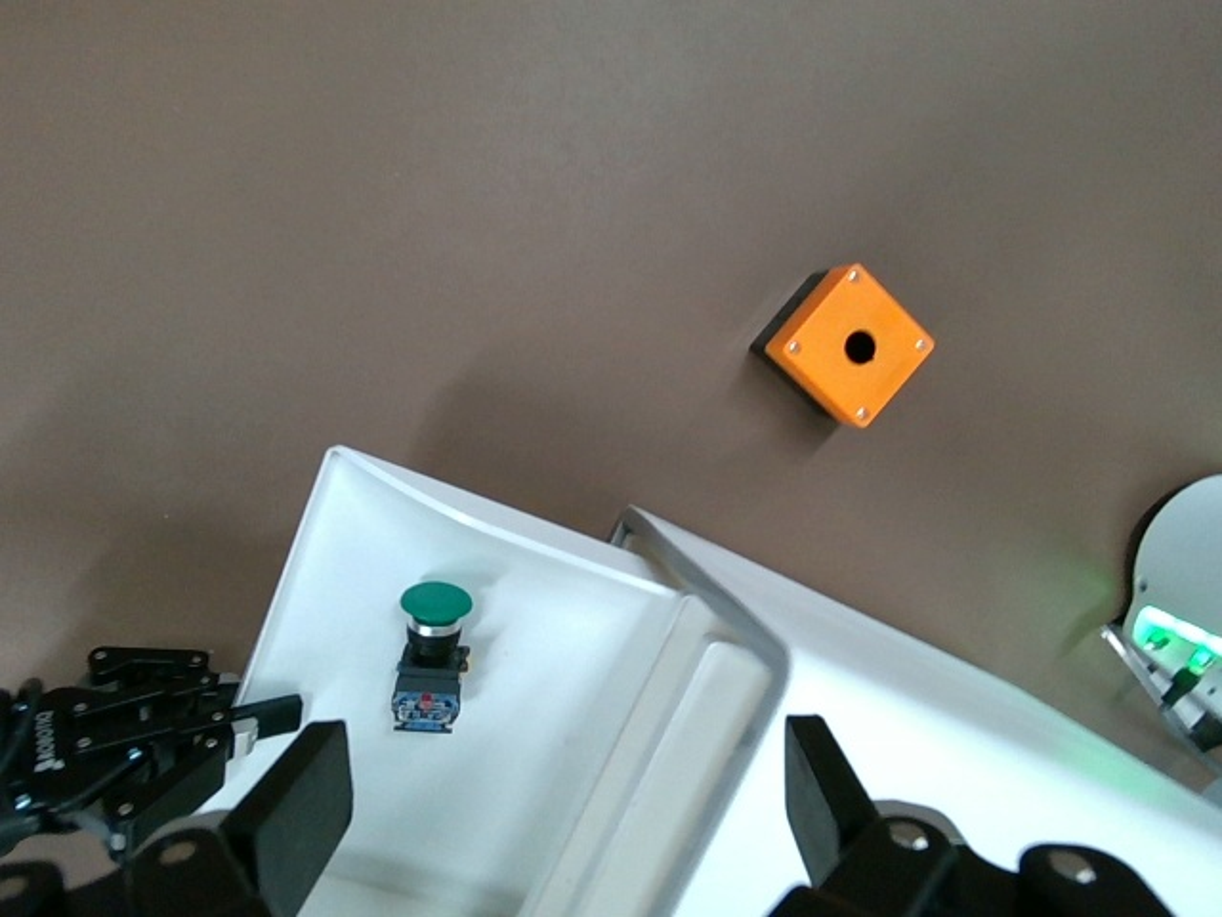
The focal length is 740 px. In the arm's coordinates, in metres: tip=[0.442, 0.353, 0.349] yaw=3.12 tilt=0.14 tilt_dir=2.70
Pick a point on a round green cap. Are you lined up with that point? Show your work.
Round green cap: pixel (434, 602)
Where the gripper would land: (530, 463)
Offset right in the image: about -0.055 m
Offset up in the image: about -0.054 m
Image right, in the arm's axes = (cos(yaw), sin(yaw)) = (cos(3.12), sin(3.12)) = (-1.000, 0.022)
Image up, in the arm's axes = (-sin(yaw), cos(yaw)) = (-0.022, -1.000)
Move = offset right * image right + offset up * image up = -0.055 * (-1.000, 0.022) + (-0.054) * (-0.022, -1.000) = (0.056, 0.053) m
New position = tip + move = (0.442, 0.353) + (0.056, 0.053) = (0.498, 0.406) m
Distance to move = sqrt(0.056^2 + 0.053^2) = 0.077 m
Lined up (within 0.02 m)? 0.077 >= 0.02, so no
